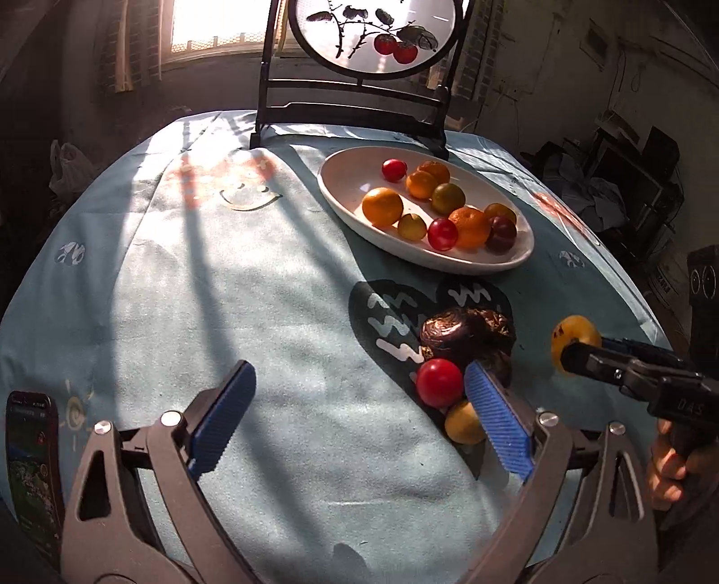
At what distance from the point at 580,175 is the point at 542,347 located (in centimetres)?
128.4

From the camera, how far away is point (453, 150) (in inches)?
21.36

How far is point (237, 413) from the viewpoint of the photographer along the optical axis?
90mm

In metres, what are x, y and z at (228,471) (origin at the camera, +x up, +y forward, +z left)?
(-0.098, 0.109, 0.069)

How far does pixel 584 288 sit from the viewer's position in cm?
26.7

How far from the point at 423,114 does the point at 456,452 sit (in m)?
1.225

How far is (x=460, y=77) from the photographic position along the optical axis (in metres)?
0.750

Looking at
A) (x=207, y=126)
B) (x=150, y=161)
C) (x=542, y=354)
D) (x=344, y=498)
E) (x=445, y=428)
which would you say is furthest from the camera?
(x=207, y=126)

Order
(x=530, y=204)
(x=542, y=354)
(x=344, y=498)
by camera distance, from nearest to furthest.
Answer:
(x=344, y=498)
(x=542, y=354)
(x=530, y=204)

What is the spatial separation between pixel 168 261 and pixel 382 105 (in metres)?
1.067

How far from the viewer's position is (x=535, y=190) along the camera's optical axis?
17.90 inches

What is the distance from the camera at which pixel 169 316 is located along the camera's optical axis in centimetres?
16.2

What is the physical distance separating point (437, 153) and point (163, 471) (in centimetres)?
57.3

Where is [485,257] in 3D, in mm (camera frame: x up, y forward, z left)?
(28, 264, -131)

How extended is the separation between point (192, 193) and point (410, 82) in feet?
3.427

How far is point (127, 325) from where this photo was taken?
0.483 feet

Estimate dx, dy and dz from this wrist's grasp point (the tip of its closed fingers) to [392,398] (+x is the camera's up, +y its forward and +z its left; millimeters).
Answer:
(-35, 30, -20)

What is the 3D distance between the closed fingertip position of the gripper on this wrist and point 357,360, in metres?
0.046

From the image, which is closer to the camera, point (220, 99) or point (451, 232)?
point (451, 232)

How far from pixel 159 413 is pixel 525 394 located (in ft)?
0.821

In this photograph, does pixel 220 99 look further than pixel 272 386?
Yes

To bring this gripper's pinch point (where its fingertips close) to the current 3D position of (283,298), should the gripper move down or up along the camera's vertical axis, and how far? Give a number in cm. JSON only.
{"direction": "up", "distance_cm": 2.5}

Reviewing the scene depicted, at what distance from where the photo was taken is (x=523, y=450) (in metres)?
0.061

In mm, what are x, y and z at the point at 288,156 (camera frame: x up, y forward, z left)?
(181, 350, 100)

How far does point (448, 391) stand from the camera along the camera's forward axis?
14.7cm

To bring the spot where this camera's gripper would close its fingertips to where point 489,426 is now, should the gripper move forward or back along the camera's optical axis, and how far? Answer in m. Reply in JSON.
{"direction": "back", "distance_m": 0.044}

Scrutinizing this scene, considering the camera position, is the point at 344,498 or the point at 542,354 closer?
the point at 344,498
